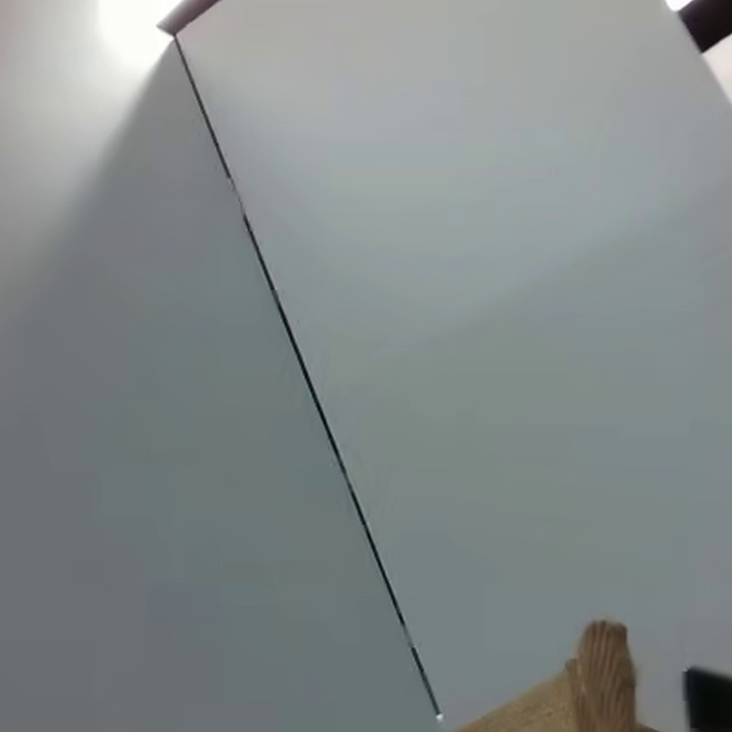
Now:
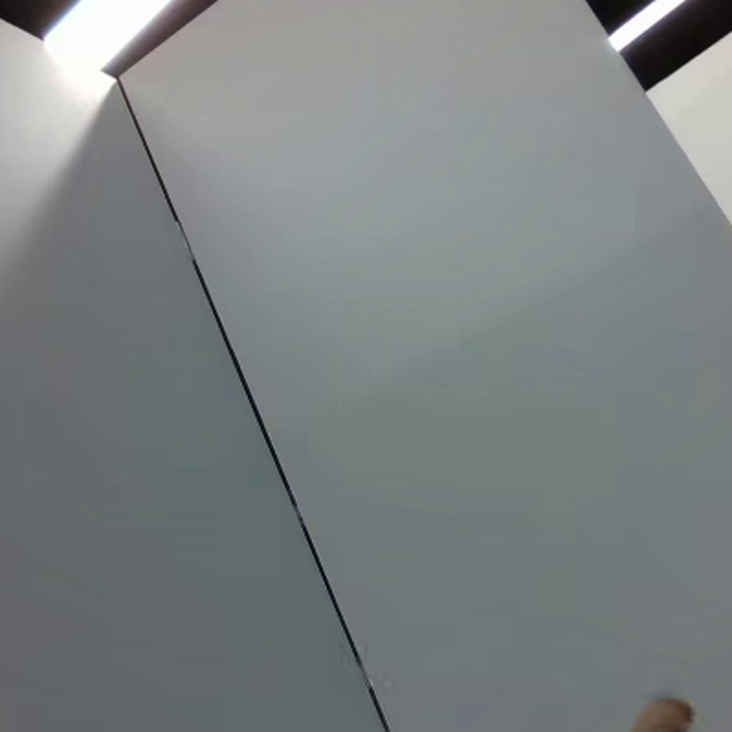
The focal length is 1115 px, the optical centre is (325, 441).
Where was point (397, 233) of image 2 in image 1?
[449, 194]
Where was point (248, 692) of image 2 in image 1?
[293, 644]
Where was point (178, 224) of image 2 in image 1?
[232, 183]
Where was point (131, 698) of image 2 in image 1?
[180, 645]
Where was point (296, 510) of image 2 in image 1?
[343, 469]
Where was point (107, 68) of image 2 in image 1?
[163, 25]
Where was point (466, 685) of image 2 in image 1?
[508, 644]
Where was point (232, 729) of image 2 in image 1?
[277, 678]
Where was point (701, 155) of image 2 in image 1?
out of view
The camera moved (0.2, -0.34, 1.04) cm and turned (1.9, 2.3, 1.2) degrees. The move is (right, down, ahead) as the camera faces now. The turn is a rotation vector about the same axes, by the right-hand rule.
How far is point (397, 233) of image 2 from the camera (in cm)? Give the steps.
In image 1: (449, 194)
Lens distortion: small
Corrected for the turn = (449, 194) rotated by (-1.9, -2.3, -1.2) degrees = (398, 231)
Disparity in y = 231 - 233 = -2 px, too small to triangulate
Depth by eye: about 99.6 cm
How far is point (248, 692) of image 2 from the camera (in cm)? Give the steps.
In image 1: (293, 644)
Lens distortion: small
Corrected for the turn = (293, 644) rotated by (-1.9, -2.3, -1.2) degrees = (252, 684)
Disparity in y = 684 - 692 = -8 px, too small to triangulate
Depth by eye: about 81.1 cm
